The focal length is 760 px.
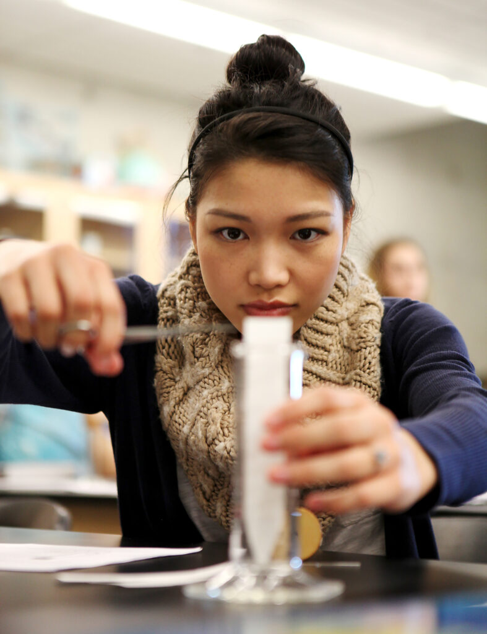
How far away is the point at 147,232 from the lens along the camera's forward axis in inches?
126

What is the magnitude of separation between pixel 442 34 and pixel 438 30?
0.04 m

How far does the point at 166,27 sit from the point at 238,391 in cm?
268

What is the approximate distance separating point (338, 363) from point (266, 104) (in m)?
0.35

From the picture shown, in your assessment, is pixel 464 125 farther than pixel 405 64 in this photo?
Yes

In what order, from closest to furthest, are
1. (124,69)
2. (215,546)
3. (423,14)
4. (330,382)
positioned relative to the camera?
(215,546) → (330,382) → (423,14) → (124,69)

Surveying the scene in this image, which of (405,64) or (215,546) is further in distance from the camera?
(405,64)

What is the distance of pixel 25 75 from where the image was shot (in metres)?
3.37

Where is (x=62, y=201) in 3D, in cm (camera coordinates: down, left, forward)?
(-46, 72, 302)

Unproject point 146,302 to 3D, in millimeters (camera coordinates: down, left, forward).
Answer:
(-21, 139, 1090)

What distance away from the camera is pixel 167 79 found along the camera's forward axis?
359 centimetres

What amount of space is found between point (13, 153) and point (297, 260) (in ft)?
8.54

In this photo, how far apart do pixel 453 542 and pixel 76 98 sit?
118 inches

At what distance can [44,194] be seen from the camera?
2.99m

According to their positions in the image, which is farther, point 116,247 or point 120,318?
point 116,247

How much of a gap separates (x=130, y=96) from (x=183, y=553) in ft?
10.6

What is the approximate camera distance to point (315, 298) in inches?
33.8

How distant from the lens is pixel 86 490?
76.8 inches

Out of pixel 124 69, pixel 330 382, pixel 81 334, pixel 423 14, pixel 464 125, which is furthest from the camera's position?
pixel 464 125

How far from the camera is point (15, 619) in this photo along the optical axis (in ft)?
1.60

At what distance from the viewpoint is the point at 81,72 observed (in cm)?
347

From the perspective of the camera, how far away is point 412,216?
4539 mm

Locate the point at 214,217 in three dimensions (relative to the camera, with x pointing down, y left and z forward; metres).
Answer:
(-0.11, 0.03, 0.84)
